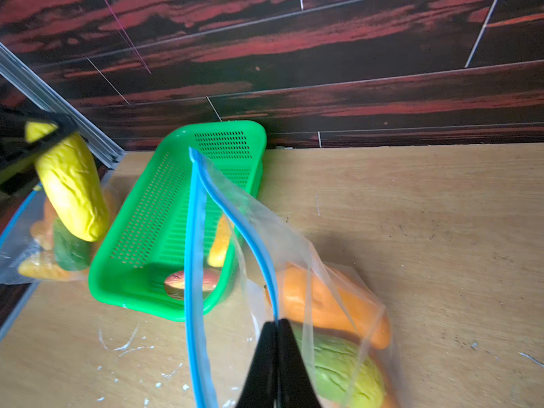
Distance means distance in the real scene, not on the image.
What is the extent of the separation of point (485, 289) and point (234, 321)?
1.230ft

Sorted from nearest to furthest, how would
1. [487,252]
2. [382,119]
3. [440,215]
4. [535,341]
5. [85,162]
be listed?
[85,162] → [535,341] → [487,252] → [440,215] → [382,119]

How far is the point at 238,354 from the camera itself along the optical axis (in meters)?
0.360

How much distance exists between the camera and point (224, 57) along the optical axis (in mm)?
403

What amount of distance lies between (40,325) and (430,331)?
2.393ft

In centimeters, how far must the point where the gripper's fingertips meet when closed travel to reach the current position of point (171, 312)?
29.7

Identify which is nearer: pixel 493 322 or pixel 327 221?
pixel 493 322

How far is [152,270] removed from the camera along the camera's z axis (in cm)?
47.4

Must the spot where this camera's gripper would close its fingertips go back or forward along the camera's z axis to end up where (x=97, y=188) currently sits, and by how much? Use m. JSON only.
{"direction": "forward", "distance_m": 0.154}

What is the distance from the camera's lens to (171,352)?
38.6cm

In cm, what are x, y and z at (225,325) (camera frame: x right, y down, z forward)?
(-7.8, 19.2, 38.8)

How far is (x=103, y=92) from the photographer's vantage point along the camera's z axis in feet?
1.797

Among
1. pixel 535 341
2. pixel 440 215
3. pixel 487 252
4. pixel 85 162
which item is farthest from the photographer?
pixel 440 215

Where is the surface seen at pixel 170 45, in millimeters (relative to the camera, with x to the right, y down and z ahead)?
(-182, -265, 406)

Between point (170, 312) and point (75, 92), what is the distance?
0.589 metres

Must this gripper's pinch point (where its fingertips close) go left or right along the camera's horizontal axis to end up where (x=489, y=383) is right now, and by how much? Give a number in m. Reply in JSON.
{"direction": "right", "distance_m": 0.260}

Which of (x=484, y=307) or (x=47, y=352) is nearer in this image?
(x=484, y=307)

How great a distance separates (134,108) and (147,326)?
47.3cm

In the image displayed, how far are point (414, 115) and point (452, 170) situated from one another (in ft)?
0.385

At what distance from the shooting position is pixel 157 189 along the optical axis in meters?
0.504

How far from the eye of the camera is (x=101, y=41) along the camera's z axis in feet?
1.416

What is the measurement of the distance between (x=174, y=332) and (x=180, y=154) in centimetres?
36.0

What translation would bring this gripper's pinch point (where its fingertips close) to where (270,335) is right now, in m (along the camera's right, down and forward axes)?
(-0.001, -0.006, -0.012)

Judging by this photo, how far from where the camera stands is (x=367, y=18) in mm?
312

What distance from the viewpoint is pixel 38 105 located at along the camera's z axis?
0.588 meters

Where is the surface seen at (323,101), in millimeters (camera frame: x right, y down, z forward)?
(97, -182, 432)

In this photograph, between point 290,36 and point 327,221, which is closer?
point 290,36
